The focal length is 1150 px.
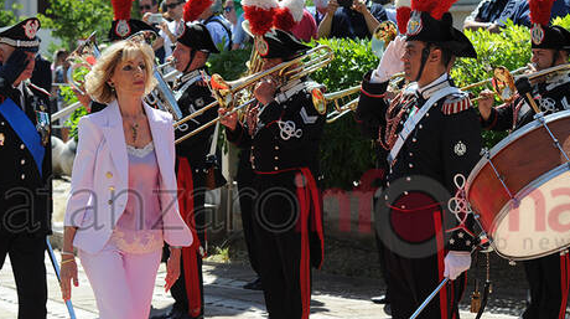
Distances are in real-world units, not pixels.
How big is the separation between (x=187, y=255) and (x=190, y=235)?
276cm

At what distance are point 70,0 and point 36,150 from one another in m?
19.9

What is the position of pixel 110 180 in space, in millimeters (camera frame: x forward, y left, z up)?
(5510, 832, -101)

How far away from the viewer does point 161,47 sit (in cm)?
1151

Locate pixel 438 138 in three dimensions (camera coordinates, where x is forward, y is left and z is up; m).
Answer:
(5.49, -0.73, 0.10)

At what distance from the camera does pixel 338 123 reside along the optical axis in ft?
33.7

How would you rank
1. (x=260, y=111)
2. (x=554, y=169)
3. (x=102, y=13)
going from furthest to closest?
(x=102, y=13) > (x=260, y=111) > (x=554, y=169)

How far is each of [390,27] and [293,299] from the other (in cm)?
183

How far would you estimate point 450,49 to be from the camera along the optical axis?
5612mm

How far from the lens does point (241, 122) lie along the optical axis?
25.3 feet

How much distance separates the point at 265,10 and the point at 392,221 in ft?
7.75

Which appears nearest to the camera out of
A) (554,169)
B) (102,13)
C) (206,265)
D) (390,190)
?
(554,169)

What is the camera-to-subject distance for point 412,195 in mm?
5535

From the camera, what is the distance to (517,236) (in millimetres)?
4995

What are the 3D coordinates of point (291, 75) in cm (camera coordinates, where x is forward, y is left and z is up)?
(739, -4, 54)

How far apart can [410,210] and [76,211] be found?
161 cm

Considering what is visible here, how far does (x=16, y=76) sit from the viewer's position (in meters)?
6.68

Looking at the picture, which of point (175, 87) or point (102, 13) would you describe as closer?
point (175, 87)

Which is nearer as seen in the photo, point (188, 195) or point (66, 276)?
point (66, 276)

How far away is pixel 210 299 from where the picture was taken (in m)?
9.41

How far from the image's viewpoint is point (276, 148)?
7.37 metres

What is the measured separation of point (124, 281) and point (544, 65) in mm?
3424

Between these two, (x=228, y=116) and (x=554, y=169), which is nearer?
(x=554, y=169)
